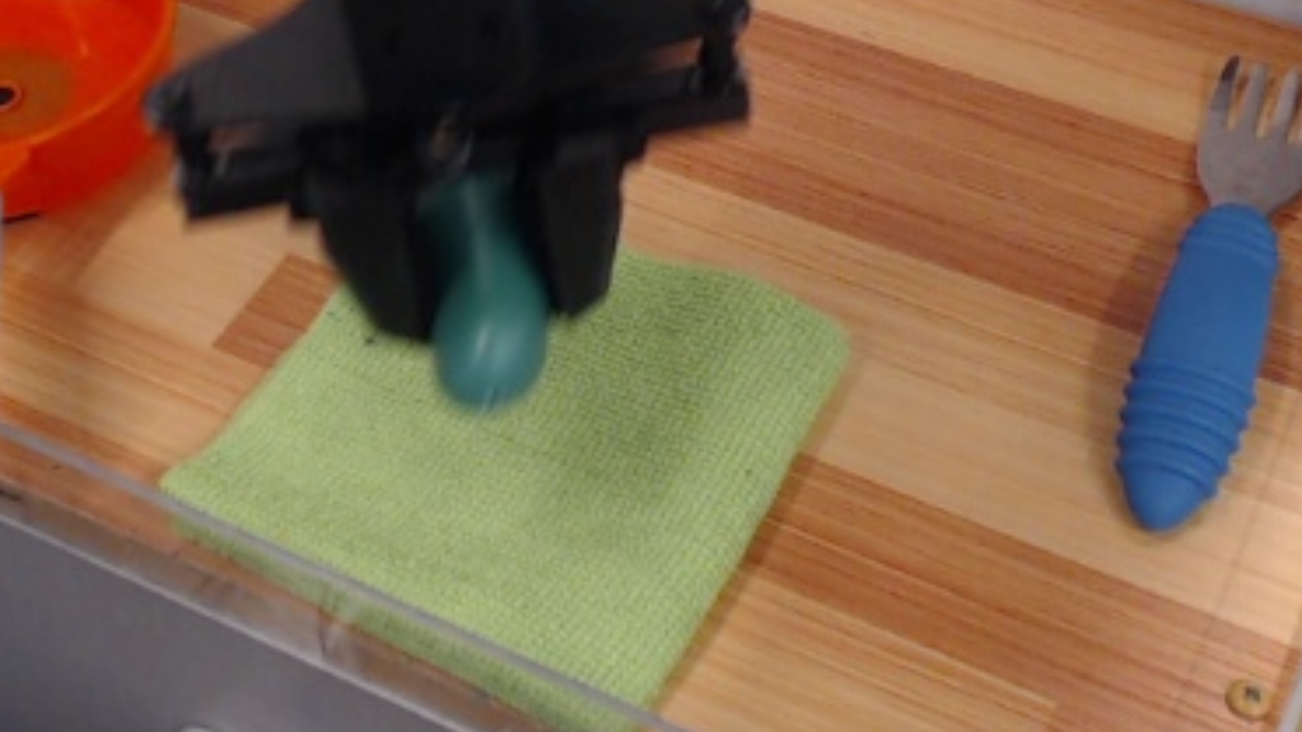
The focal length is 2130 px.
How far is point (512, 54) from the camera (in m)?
0.35
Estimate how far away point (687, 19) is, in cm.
35.6
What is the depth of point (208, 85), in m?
0.36
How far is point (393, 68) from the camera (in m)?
0.34
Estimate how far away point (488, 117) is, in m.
0.37
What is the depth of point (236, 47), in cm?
36.1
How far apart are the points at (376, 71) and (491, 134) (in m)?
0.03
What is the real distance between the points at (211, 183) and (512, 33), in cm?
6.4
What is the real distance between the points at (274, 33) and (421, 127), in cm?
3.0
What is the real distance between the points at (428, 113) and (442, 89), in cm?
0.5
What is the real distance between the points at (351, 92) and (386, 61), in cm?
1.3
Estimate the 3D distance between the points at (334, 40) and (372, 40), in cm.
2.4
